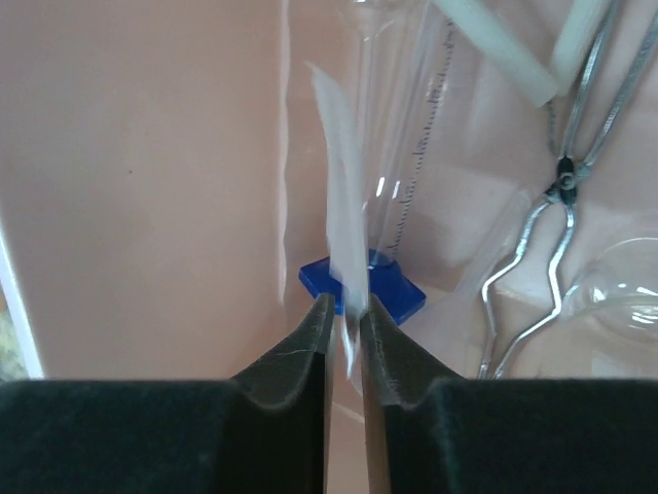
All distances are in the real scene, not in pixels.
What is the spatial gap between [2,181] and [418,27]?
150mm

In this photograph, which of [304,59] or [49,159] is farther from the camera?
[304,59]

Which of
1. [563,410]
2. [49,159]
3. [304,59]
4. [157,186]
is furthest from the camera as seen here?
[304,59]

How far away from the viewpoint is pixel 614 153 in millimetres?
154

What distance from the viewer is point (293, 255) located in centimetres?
20.3

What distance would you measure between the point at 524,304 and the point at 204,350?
5.38 inches

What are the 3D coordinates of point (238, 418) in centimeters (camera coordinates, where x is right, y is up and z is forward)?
(-0.8, -1.5, 3.9)

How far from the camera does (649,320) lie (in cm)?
16.4

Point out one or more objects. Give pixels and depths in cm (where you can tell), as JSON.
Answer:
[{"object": "pink bin", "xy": [144, 153], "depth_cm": 13.6}, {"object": "metal forceps", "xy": [561, 190], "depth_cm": 16.7}, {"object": "thin clear bag", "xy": [338, 186]}]

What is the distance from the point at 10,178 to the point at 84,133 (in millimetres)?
21

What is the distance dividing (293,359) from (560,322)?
0.143 m

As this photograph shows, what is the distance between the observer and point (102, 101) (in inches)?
4.84

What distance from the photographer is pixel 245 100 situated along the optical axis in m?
0.157

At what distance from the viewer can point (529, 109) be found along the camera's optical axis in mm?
164

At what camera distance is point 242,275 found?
0.606ft

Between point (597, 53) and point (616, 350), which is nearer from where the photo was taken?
point (597, 53)

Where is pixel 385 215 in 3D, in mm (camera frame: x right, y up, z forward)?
(27, 15, 213)

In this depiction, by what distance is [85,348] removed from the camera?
13.9 cm
